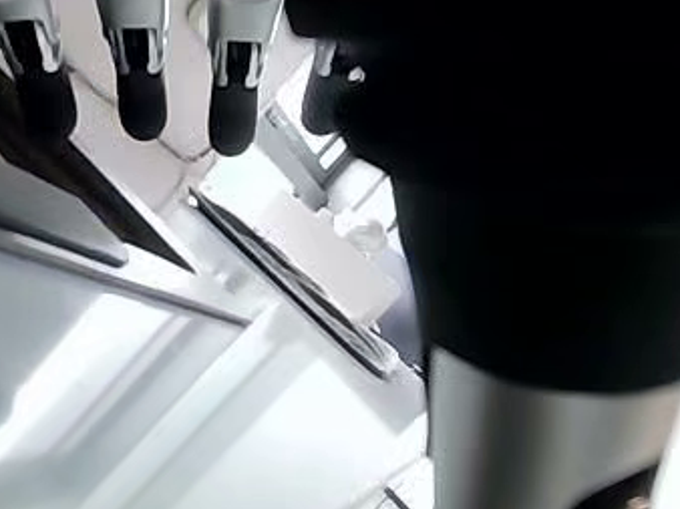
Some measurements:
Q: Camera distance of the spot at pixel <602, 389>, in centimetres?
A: The camera is 7.5 centimetres from the spot at pixel <602, 389>.
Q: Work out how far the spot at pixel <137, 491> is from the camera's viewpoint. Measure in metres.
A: 0.177 metres from the camera.
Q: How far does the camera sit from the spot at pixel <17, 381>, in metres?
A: Approximately 0.119 metres.
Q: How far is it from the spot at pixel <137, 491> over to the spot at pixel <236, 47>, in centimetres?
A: Just about 12.9 centimetres.
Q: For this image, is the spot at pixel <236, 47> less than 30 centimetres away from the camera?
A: yes
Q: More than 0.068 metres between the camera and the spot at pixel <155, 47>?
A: yes
